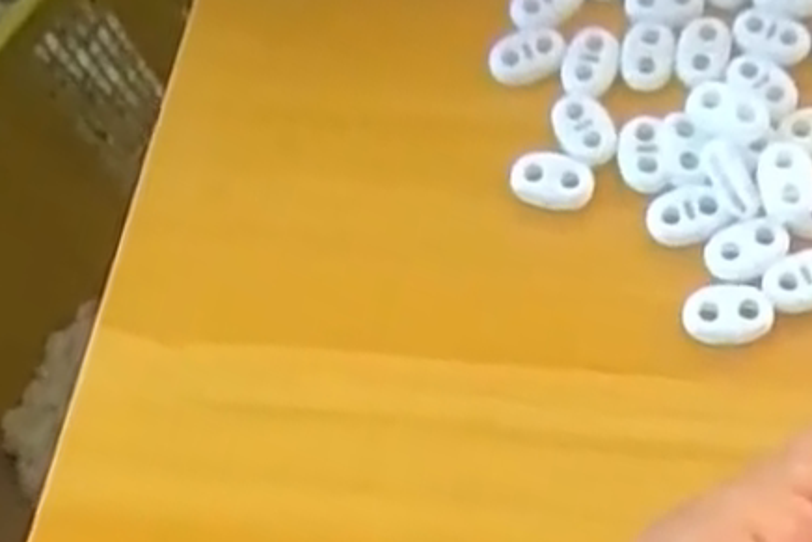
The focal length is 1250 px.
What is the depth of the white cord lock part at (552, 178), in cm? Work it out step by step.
Edges: (508, 181), (595, 181)
Physical size: about 2.3 cm
Apparent size = 595 - 508 = 87 px
Depth = focal length * physical size / apparent size = 1250 * 2.3 / 87 = 33.0 cm
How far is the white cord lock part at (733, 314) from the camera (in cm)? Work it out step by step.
Edges: (680, 315), (775, 314)
Physical size: about 2.4 cm
Apparent size = sqrt((775 - 680)^2 + (315 - 314)^2) = 95 px
Depth = focal length * physical size / apparent size = 1250 * 2.4 / 95 = 31.6 cm
